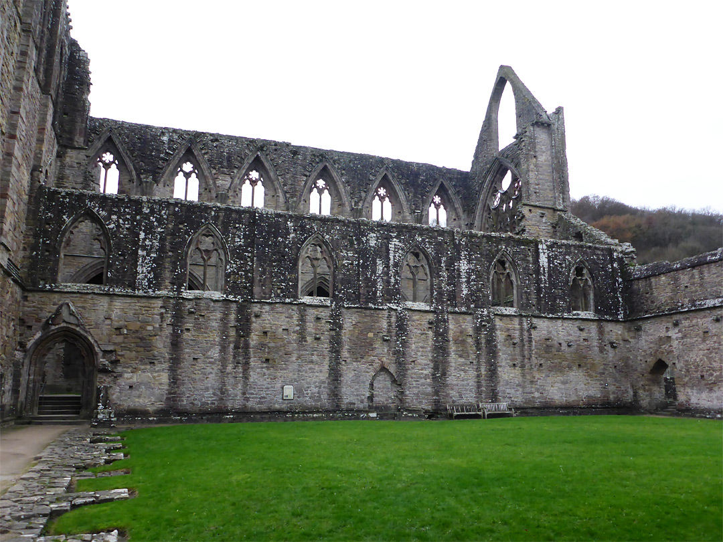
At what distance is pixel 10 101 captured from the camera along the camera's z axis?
49.3 ft

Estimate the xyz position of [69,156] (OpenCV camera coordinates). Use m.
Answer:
(-11.40, -4.48, 22.95)

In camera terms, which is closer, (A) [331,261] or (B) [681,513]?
(B) [681,513]

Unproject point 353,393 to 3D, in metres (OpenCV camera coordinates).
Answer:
(-0.24, 3.85, 18.45)

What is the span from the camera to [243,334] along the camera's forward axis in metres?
17.9

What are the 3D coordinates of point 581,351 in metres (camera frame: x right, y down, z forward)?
(7.93, 2.91, 21.20)

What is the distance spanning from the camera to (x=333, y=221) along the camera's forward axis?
19578 mm

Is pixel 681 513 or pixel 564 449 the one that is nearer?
pixel 681 513

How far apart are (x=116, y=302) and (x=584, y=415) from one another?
1550cm

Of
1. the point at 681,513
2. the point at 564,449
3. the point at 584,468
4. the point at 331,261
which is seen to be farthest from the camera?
the point at 331,261

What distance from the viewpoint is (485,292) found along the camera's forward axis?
2048 cm

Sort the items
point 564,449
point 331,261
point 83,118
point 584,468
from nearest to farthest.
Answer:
point 584,468, point 564,449, point 331,261, point 83,118

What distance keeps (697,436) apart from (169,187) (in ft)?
68.5

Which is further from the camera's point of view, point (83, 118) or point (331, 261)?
point (83, 118)

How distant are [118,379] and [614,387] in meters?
16.8

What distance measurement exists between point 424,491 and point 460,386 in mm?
11547

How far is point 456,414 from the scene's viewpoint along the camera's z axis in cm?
1858

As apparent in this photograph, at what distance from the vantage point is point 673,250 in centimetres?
5528

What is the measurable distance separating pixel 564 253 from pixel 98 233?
1770 centimetres

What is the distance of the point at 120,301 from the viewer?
17062mm

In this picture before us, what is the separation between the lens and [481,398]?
64.1 ft

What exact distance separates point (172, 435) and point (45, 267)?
259 inches

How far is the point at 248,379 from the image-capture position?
696 inches
